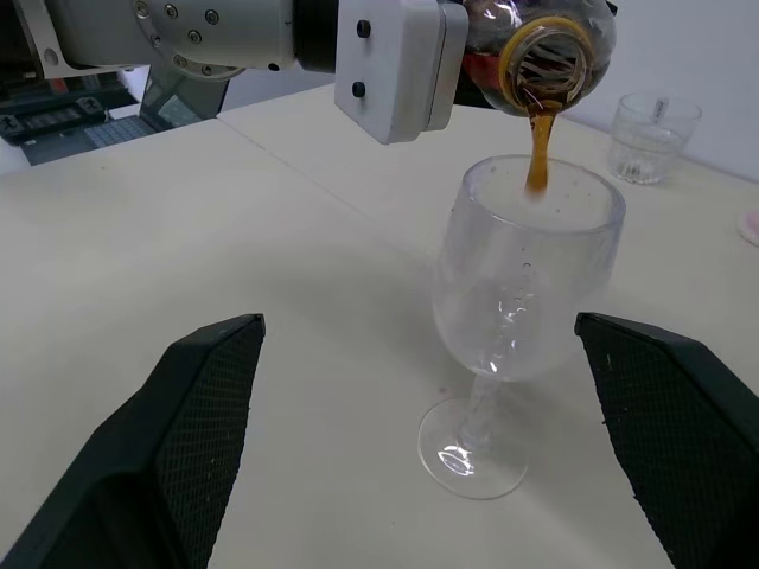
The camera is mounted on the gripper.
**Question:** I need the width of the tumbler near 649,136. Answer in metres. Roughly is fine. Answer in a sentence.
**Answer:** The tumbler near 649,136 measures 0.08 m across.

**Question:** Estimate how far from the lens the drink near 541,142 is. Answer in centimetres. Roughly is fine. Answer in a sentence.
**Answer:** Relative to the camera, the drink near 541,142 sits at a depth of 17 cm.

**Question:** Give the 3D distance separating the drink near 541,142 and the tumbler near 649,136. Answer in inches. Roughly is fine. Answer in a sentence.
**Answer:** Measured point to point, the drink near 541,142 and the tumbler near 649,136 are 17 in apart.

